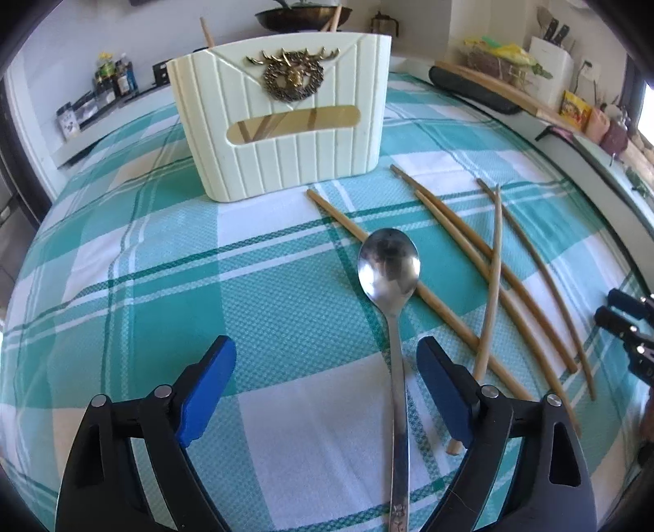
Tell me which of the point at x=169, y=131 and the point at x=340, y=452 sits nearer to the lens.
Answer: the point at x=340, y=452
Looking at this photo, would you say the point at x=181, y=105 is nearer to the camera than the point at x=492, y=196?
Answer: yep
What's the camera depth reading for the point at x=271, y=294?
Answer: 5.6in
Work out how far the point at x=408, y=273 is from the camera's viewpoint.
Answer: 5.1in
